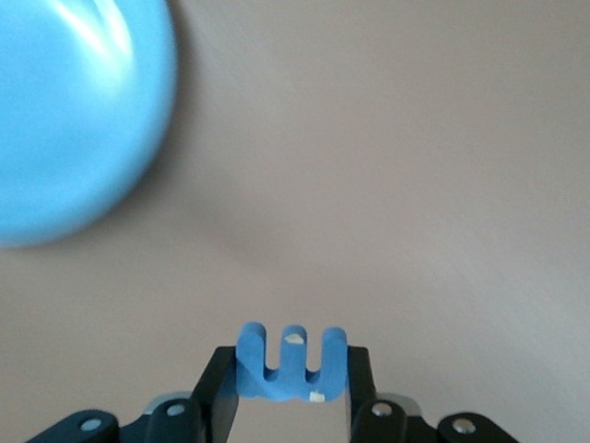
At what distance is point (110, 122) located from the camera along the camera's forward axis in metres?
0.259

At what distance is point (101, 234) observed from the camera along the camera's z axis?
276 mm

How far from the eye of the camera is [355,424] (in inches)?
4.46

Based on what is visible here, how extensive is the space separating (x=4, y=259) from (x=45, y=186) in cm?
5.7

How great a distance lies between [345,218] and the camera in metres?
0.267

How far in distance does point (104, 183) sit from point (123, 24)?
0.089 metres

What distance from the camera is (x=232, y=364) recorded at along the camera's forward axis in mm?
153

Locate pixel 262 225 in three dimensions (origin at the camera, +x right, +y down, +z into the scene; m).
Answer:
(-0.019, 0.002, 0.270)

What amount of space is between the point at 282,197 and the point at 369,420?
0.170m

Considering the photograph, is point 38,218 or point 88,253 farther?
point 88,253

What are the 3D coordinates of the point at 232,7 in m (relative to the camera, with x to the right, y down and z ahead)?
(-0.035, -0.122, 0.262)

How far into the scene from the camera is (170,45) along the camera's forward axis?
250 mm

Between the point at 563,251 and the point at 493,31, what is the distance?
0.134m

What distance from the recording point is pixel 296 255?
0.270m

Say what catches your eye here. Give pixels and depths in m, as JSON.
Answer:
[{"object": "blue three-pronged letter", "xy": [289, 361], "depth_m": 0.145}]

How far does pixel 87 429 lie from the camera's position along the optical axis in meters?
0.109
